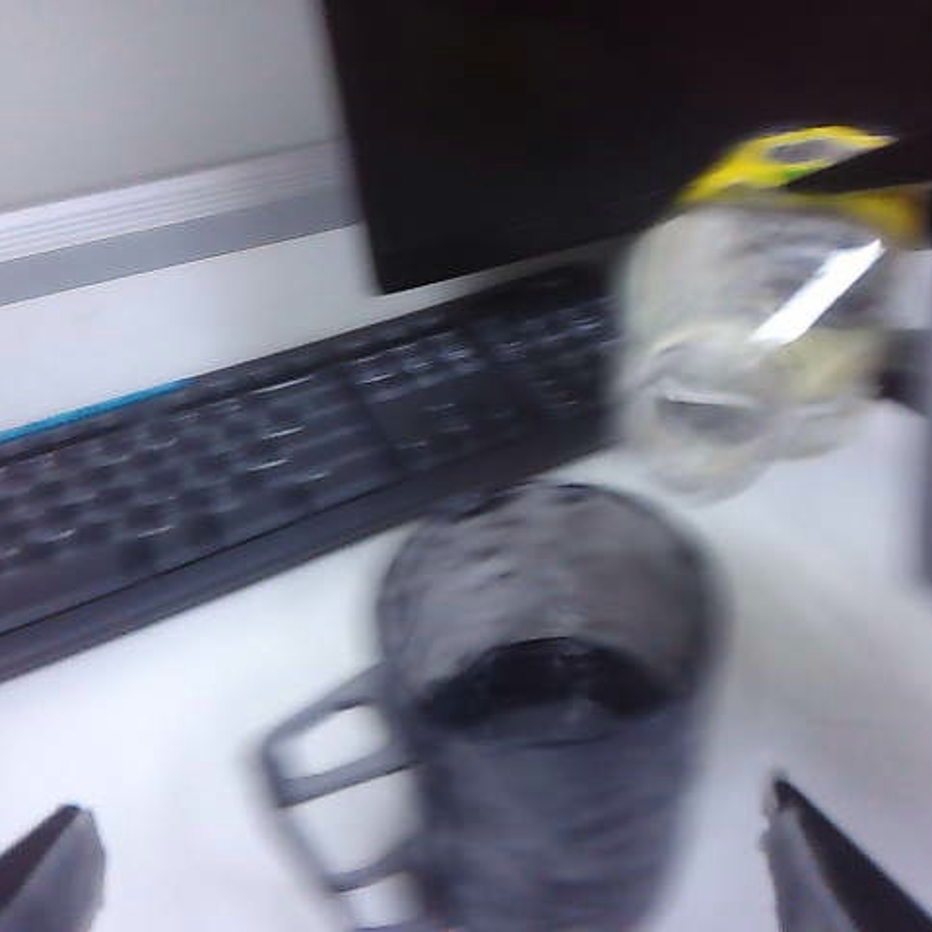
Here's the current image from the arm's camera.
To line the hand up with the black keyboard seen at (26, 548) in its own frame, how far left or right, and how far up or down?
0.172 m to the left, 0.105 m down

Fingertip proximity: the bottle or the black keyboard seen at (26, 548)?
bottle

